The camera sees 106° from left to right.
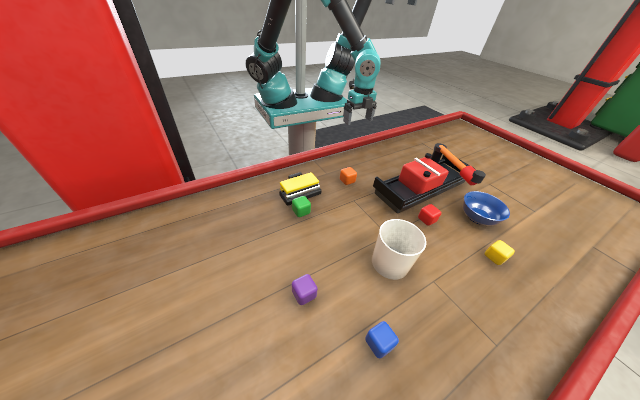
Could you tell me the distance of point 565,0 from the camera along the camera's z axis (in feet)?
15.835

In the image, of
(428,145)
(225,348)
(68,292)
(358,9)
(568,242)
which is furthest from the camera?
(358,9)

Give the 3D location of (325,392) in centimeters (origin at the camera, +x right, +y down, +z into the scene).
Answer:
(0.8, 28.9, 36.5)

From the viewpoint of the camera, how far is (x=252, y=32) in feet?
18.362

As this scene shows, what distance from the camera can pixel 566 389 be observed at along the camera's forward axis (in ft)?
1.197

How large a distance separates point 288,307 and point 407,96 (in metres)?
4.151

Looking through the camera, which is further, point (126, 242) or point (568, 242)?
point (568, 242)

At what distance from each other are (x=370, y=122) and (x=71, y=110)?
2.863 meters

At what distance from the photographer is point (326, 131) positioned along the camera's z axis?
279.5 cm

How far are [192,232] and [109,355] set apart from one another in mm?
252

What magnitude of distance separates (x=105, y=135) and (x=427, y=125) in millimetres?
1103

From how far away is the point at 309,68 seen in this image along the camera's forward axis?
464.9 centimetres

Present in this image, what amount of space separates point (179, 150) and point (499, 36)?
790.5cm

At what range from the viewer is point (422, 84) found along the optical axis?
438.2cm

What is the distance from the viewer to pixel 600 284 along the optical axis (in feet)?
1.756

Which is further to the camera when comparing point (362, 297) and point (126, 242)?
point (126, 242)

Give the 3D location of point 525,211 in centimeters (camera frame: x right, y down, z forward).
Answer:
(58.9, 3.3, 69.7)

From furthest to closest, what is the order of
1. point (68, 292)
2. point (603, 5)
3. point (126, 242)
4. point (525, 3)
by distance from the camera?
point (525, 3) > point (603, 5) > point (126, 242) > point (68, 292)

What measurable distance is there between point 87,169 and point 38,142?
10.5cm

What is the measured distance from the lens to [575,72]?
16.451 ft

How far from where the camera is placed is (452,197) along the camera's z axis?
2.366 feet

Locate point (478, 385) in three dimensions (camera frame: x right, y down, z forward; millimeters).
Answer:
(251, 294, 385)

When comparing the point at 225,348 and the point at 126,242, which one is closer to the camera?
the point at 225,348
